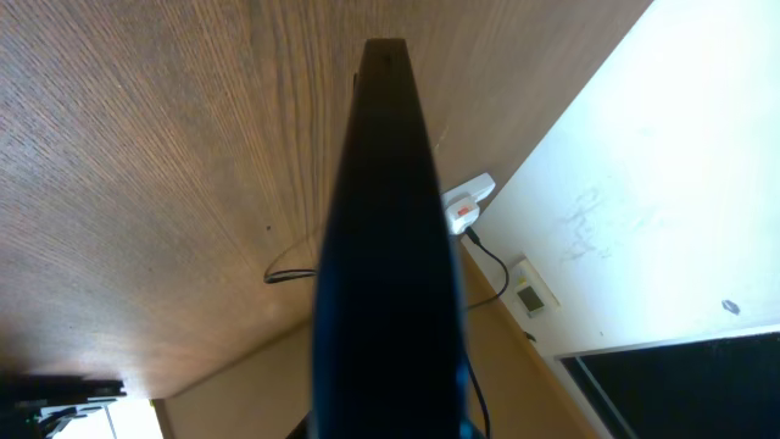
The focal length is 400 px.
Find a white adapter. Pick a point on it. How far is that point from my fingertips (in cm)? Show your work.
Where the fingertips would meet: at (386, 360), depth ≈ 9.5 cm
White adapter: at (461, 199), depth ≈ 60.7 cm
Forward = object depth − fingertip depth = 60.7 − 9.5 = 51.2 cm
Right of the fingertips ≈ 10.9 cm
Down from the fingertips ≈ -6.5 cm
Straight-line distance = √(forward² + right² + down²) = √(51.2² + 10.9² + (-6.5)²) = 52.7 cm
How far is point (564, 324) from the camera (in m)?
0.85
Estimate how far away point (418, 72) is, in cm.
30.3
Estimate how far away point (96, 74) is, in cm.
17.3
